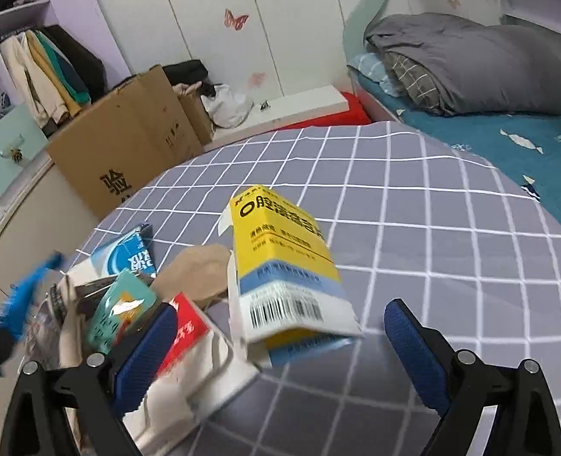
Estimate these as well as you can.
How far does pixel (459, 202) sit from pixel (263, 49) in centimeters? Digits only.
132.2

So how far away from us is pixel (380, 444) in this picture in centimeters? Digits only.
8.7

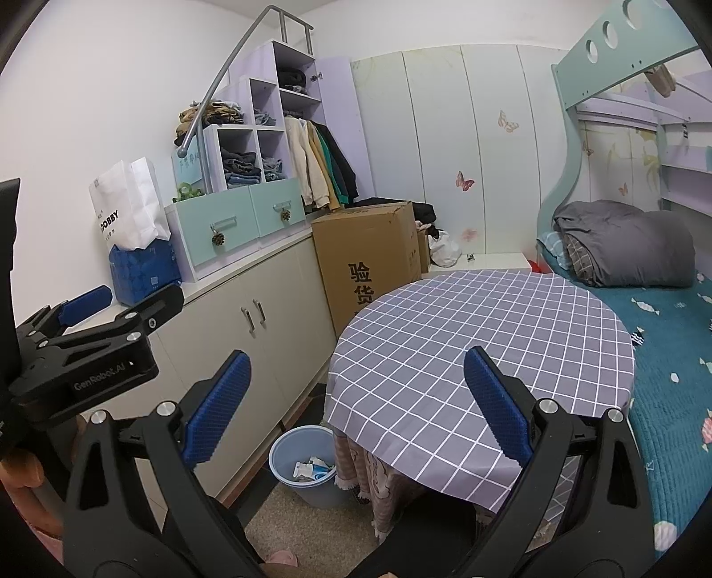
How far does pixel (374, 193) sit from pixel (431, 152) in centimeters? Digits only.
48.7

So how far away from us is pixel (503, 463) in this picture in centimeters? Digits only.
20.9

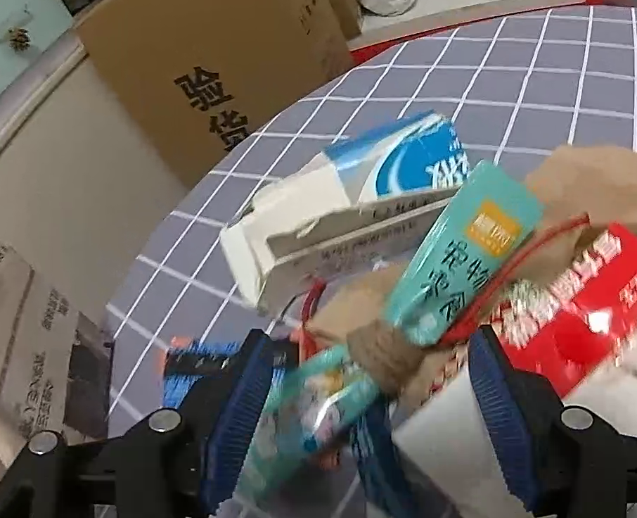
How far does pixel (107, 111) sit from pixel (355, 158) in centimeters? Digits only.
89.5

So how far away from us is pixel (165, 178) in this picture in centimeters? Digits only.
104.9

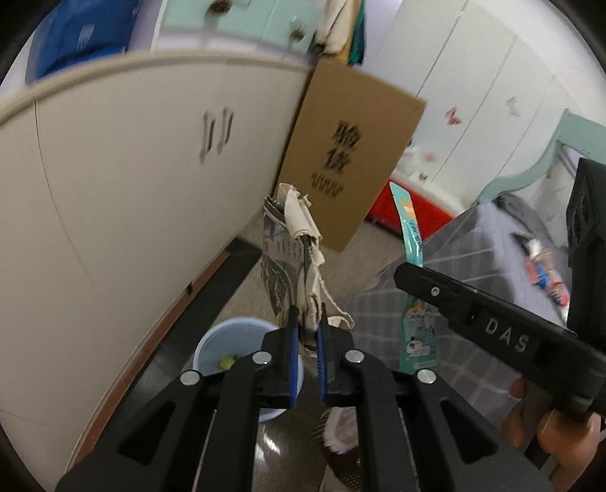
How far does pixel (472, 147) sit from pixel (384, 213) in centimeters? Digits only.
82.8

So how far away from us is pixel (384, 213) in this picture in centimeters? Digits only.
137.0

